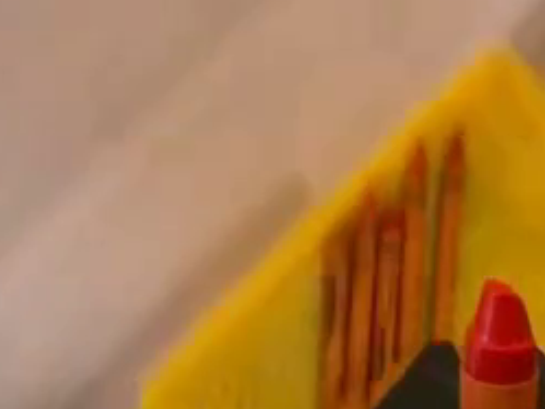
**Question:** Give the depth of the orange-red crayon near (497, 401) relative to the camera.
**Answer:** 6.8 centimeters.

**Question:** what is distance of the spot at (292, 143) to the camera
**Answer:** Maybe 26.3 centimeters.

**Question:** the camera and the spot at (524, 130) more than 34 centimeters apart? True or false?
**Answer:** false

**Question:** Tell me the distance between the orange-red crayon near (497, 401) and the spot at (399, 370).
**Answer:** Straight line: 21.0 centimeters.

